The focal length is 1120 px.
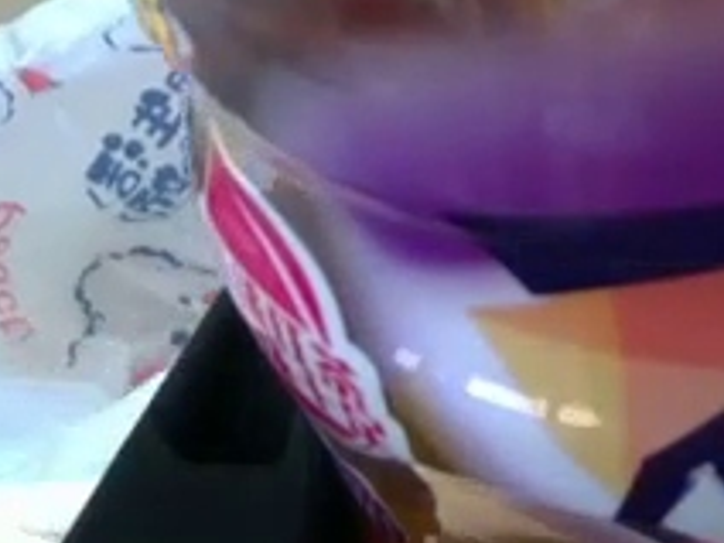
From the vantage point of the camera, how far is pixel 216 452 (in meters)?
0.091

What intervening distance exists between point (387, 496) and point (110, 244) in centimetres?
44.0

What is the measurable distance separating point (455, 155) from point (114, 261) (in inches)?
17.96

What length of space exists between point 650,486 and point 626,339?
1.1 centimetres

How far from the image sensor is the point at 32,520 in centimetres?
32.5

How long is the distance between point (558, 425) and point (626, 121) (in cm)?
2.1

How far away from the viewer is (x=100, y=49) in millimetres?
490

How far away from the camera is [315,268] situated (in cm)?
6.7

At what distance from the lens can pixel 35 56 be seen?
0.476 metres

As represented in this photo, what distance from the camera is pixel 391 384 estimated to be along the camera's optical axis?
70 mm

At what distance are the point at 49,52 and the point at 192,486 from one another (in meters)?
0.423

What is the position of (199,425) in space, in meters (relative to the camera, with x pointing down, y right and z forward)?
(0.012, -0.012, 0.092)

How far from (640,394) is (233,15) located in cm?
3.0

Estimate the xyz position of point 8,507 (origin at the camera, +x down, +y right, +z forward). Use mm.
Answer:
(60, -89, 319)

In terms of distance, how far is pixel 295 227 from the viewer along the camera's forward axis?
0.066m

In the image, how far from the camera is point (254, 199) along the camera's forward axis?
0.068m

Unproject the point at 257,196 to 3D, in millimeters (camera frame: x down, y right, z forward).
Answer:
(-4, -6, 67)

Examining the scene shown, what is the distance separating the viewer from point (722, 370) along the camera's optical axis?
0.192ft
